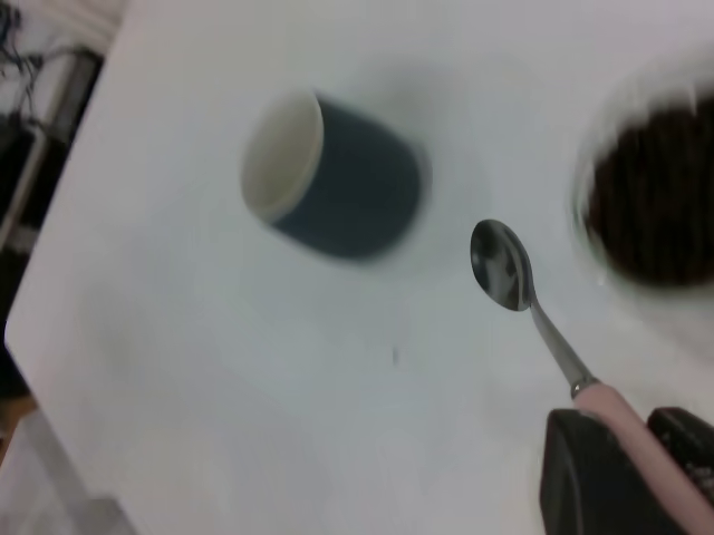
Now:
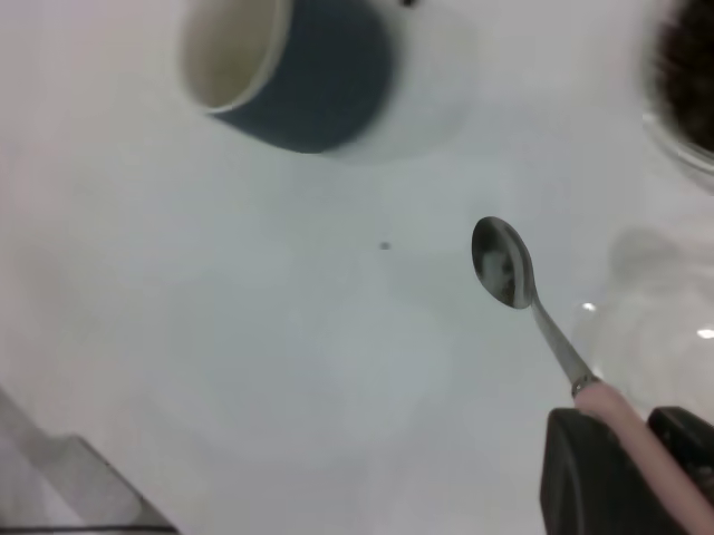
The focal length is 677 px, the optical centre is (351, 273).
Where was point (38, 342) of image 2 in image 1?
[100, 407]
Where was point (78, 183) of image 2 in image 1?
[160, 269]
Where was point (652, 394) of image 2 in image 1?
hidden
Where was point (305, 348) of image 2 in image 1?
[317, 438]
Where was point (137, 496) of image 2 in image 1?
out of view
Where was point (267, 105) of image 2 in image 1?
[301, 214]
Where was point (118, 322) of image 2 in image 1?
[168, 396]
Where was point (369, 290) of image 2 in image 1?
[379, 389]
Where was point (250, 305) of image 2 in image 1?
[278, 392]
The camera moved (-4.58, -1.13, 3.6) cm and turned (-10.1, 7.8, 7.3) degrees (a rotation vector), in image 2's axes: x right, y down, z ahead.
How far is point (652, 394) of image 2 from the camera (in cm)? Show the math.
Same point in image 1: hidden, so can't triangulate
Estimated depth ≈ 28.7 cm
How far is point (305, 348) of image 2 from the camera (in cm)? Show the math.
Same point in image 1: (317, 438)
Lens distortion: small
With the camera's turn undone = (317, 438) rotated by (10.1, -7.8, -7.3) degrees = (239, 326)
Shift in x = 239 - 305 = -66 px
Pixels from centre = 239 - 351 = -112 px
Depth = (focal length * move right - pixels from centre * move ahead) / shift = (677 * (-4.58) - (-112) * 3.6) / (-66) = (-3100.66 - (-403.2)) / (-66) = -2697.46 / (-66) = 40.9 cm
